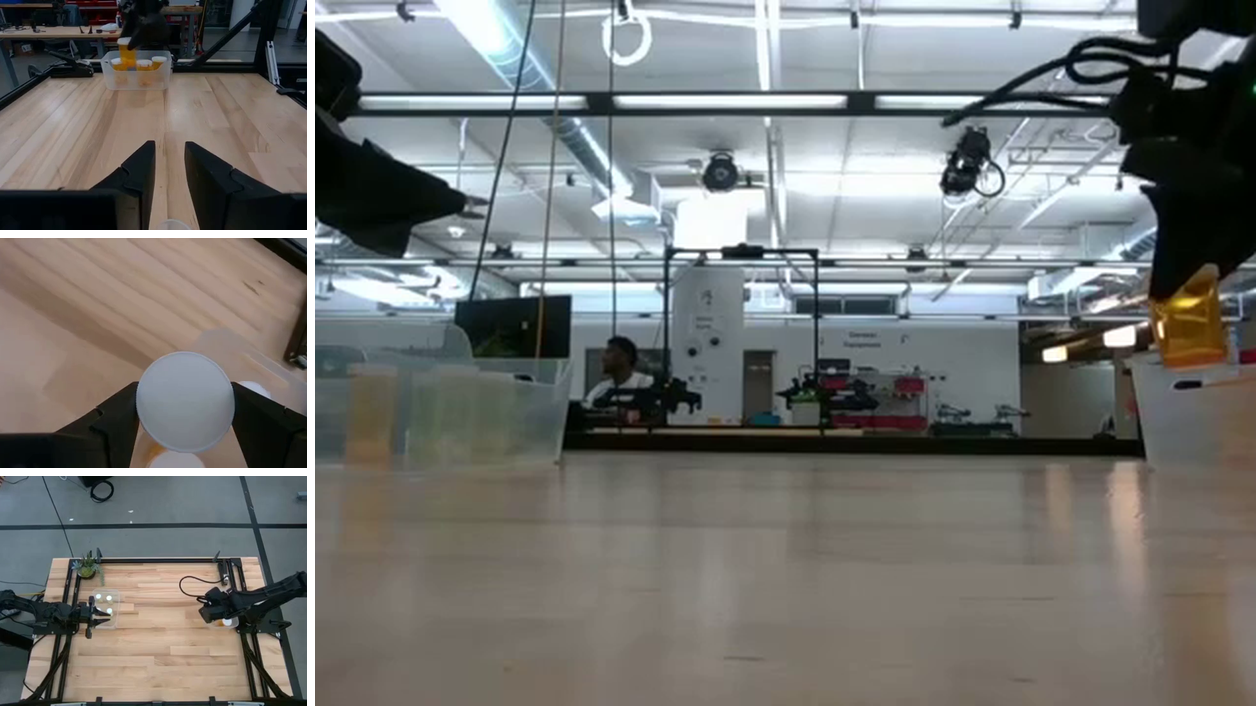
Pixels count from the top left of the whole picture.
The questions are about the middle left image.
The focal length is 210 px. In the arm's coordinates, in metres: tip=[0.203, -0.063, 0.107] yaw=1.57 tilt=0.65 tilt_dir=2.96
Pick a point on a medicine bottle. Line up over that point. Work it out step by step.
Medicine bottle: at (185, 401)
Where the gripper would land: (186, 390)
Gap right in the image ~ -0.006 m
Gap up in the image ~ -0.007 m
Image right, in the arm's axes = (cos(yaw), sin(yaw)) = (cos(1.57), sin(1.57)) = (0.001, 1.000)
Image up, in the arm's axes = (-sin(yaw), cos(yaw)) = (-1.000, 0.001)
Move = gap right * image right + gap up * image up = -0.006 * (0.001, 1.000) + (-0.007) * (-1.000, 0.001) = (0.007, -0.006) m
Goal = tip + move = (0.203, -0.063) + (0.007, -0.006) = (0.210, -0.069) m
Distance to move = sqrt(0.007**2 + (-0.006)**2) = 0.009 m
Lined up before the move (within 0.02 m)? 0.009 < 0.02, so yes
